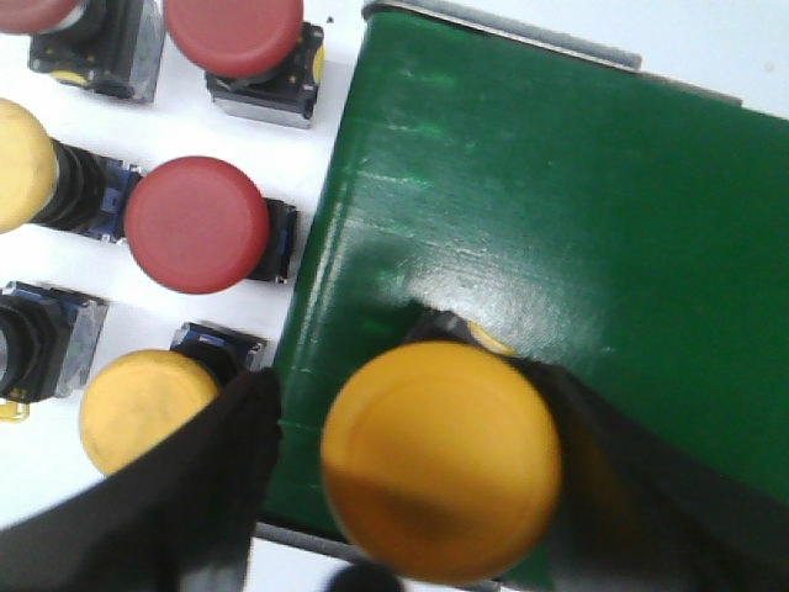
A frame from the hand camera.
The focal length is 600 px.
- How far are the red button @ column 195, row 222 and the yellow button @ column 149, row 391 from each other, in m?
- 0.05 metres
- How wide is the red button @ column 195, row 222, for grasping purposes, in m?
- 0.04 metres
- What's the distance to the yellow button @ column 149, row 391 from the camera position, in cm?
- 16 centimetres
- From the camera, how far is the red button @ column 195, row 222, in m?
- 0.16 metres
